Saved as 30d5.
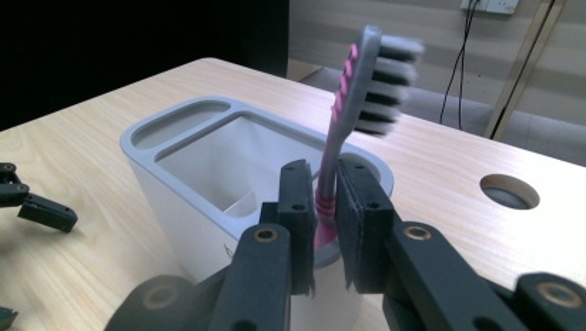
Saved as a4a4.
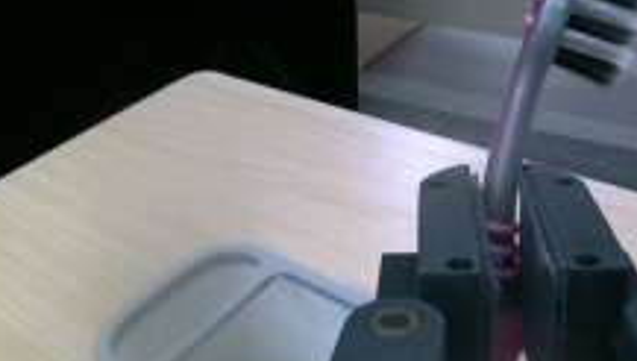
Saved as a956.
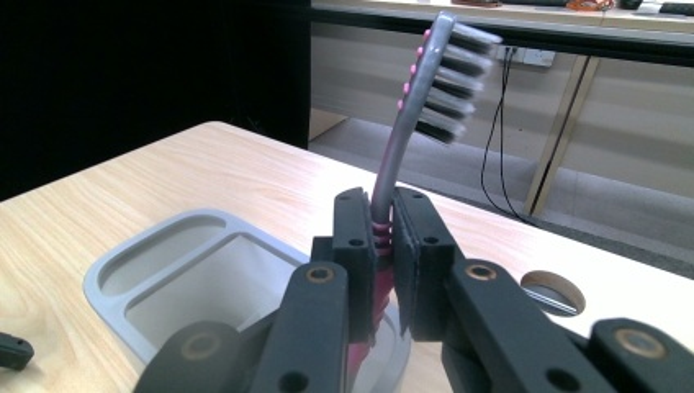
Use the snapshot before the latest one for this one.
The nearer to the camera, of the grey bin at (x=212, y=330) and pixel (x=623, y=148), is the grey bin at (x=212, y=330).
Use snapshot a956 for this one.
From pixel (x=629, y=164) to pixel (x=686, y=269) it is 42 centimeters.
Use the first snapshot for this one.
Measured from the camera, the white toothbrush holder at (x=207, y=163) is 21 centimeters away.
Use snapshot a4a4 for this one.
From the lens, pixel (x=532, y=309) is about 9 centimeters away.
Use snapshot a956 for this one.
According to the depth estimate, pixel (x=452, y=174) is 170 centimeters from the camera.
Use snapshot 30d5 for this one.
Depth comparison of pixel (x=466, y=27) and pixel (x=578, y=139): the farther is pixel (x=578, y=139).
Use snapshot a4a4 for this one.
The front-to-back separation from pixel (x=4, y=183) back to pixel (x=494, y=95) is 128 centimeters.
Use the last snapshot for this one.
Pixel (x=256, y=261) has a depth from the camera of 20 centimeters.
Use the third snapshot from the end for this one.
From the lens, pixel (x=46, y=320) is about 21 centimeters away.
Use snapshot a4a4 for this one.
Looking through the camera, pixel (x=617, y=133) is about 160 centimeters away.
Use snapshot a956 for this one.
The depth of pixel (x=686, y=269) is 124 centimeters.
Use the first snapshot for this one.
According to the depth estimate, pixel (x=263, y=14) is 136 centimeters from the camera.
